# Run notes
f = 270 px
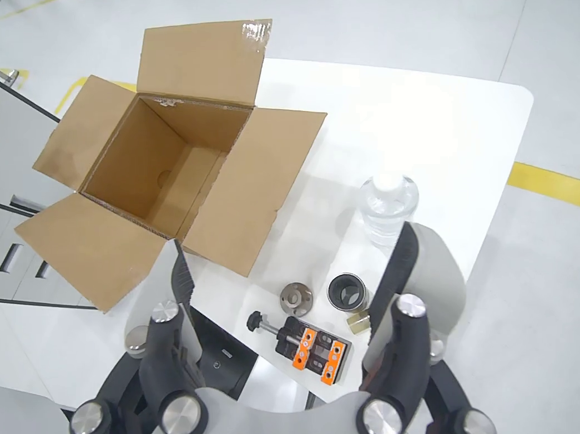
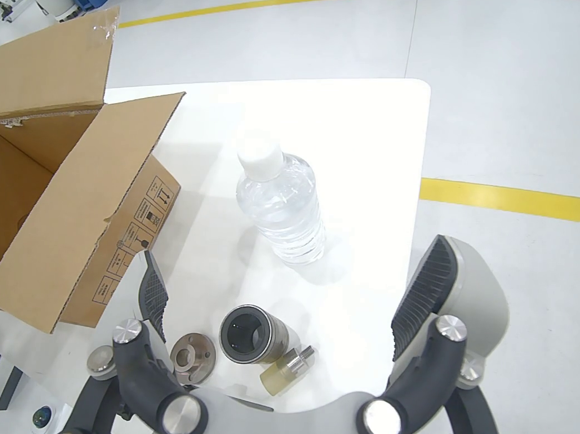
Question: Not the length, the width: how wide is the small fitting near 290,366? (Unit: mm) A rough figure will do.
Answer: ~26 mm.

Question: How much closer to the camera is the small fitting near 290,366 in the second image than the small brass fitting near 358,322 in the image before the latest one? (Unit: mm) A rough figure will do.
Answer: 125 mm.

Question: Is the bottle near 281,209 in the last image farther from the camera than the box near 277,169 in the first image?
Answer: Nope.

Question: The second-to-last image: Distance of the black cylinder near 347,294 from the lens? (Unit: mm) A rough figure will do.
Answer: ~381 mm.

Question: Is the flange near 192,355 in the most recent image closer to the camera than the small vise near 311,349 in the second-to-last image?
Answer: Yep.

